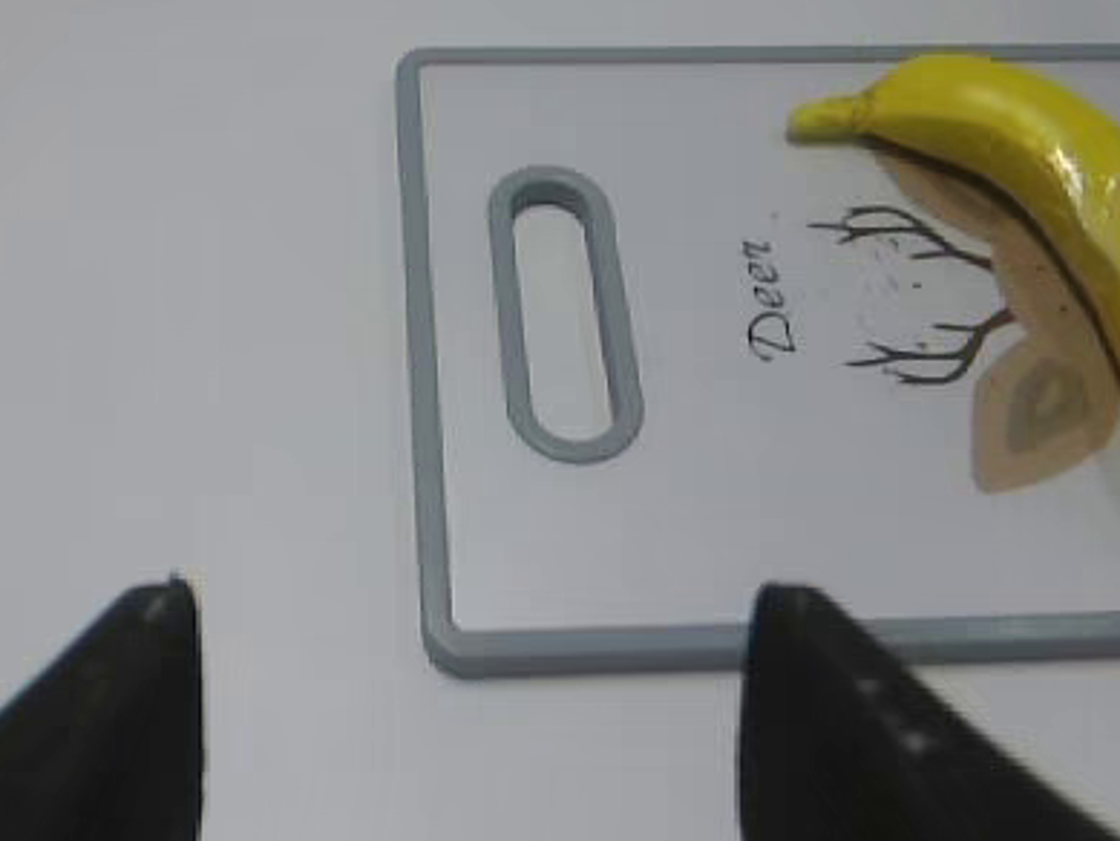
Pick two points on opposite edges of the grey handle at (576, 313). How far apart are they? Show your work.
Actual size ≈ 4.0 cm
Opposite edges: (500, 324), (626, 306)
Size in the image = √((626 − 500)² + (324 − 306)²) = 127 px
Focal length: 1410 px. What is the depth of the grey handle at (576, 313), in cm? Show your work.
Distance = focal length × actual size / size in the image = 1410 × 4.0 / 127 = 44.4 cm
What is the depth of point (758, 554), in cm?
39.1
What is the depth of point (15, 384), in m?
0.42
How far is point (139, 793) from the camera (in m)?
0.10
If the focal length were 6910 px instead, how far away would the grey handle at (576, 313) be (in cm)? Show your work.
Distance = focal length × actual size / size in the image = 6910 × 4.0 / 127 = 217.6 cm
